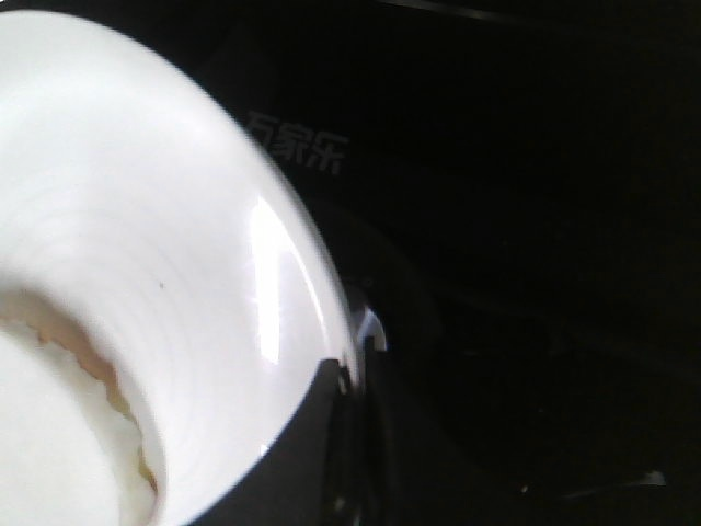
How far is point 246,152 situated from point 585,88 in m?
0.12

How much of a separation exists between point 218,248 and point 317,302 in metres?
0.03

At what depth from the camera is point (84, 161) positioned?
0.14 m

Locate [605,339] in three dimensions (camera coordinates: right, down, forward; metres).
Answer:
(0.081, 0.028, 0.171)

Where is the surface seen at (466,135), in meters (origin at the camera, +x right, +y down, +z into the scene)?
(0.042, -0.041, 0.192)

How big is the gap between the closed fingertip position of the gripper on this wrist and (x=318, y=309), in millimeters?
22

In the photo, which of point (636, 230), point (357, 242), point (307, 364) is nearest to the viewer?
point (307, 364)

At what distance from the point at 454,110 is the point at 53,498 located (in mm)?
174

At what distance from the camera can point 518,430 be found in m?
0.17

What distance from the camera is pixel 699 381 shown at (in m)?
0.16

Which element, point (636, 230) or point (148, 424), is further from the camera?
point (636, 230)

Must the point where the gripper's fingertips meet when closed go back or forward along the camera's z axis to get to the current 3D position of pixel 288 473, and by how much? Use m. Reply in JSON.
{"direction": "back", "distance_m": 0.044}

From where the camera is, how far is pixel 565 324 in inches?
6.88

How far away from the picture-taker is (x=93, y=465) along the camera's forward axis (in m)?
0.15

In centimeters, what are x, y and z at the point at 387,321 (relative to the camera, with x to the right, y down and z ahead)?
(1.4, 2.5, 18.9)

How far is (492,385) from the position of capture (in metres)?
0.18

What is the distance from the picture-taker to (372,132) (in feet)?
0.66

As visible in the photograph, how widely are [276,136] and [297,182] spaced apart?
0.02 m

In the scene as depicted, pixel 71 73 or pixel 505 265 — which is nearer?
pixel 71 73

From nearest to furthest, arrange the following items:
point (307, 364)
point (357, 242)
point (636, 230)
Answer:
point (307, 364), point (636, 230), point (357, 242)

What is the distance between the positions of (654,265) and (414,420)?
0.401ft

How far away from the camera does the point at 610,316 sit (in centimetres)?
17.2

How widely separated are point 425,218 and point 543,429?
7.8 cm

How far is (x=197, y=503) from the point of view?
0.14 metres

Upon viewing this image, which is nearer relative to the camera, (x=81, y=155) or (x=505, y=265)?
(x=81, y=155)

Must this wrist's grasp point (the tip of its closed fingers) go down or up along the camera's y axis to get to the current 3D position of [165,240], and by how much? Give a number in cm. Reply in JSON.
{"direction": "up", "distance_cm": 3.4}

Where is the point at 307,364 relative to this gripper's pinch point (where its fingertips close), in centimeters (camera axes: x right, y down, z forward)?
(-1.2, -0.5, 1.0)
